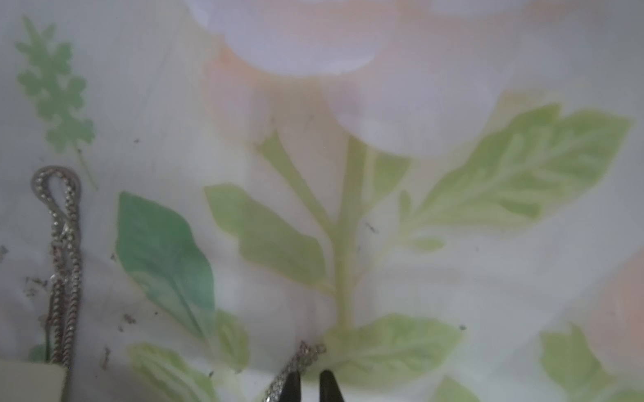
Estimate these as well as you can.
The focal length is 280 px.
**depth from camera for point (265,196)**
3.5 inches

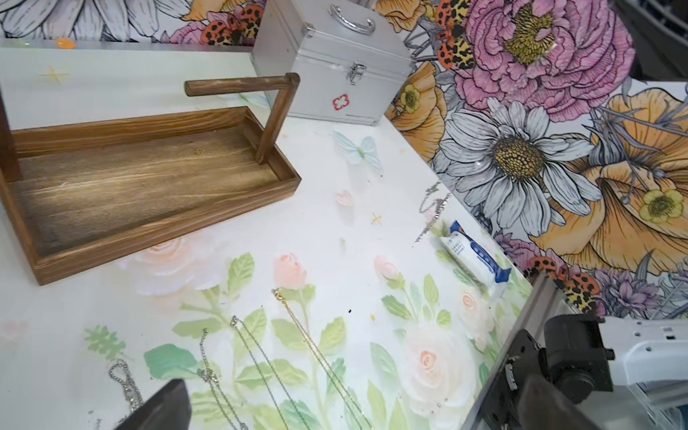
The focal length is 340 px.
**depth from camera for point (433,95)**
31.5 inches

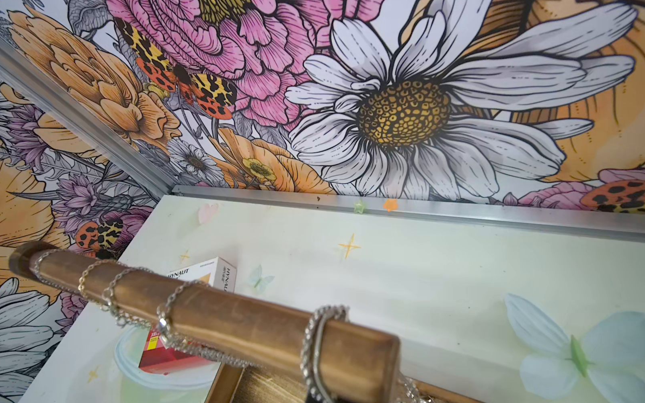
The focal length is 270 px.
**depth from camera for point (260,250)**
17.5 inches

